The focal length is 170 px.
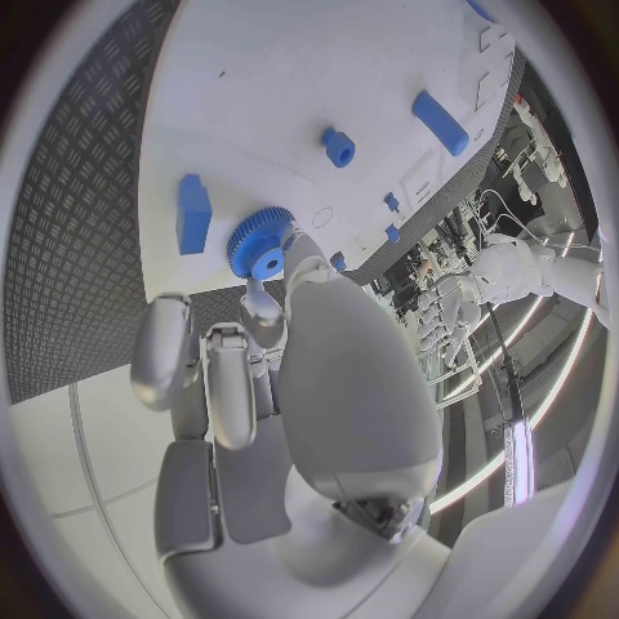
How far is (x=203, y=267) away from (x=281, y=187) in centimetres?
8.1

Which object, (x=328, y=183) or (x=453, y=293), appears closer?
(x=328, y=183)

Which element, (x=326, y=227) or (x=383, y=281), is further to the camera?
(x=383, y=281)

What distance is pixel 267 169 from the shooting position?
0.088 m

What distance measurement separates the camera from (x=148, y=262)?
0.287 ft

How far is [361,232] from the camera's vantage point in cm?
23.6

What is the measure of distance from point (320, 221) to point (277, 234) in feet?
0.191

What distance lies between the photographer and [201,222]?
0.063 metres

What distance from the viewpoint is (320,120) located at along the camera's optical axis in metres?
0.073

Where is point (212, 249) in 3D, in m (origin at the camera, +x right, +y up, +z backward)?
(-0.068, 0.035, -0.117)

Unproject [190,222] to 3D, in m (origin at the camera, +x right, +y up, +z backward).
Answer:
(-0.046, 0.028, -0.059)

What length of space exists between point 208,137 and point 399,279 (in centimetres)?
186.8

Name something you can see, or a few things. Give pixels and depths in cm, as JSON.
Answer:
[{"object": "gear", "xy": [263, 246], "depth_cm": 11.8}]

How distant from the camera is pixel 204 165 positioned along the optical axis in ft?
0.216

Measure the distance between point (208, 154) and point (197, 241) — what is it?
0.114 ft

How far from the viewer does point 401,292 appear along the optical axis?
1644mm

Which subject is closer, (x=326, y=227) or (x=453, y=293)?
(x=326, y=227)

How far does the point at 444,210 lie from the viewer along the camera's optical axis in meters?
0.405
